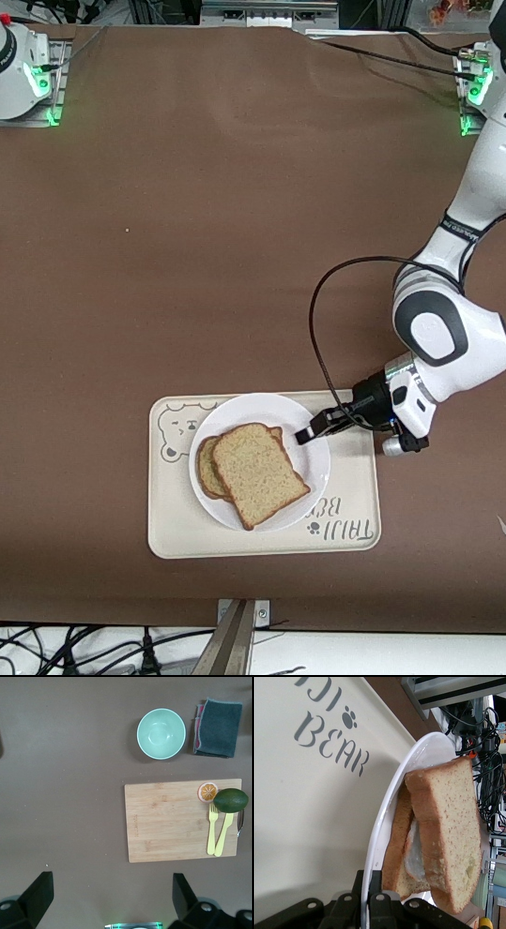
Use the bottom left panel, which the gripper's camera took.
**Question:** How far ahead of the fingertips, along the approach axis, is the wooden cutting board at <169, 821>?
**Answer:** About 42.3 cm.

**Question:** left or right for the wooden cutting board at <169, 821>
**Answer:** Right.

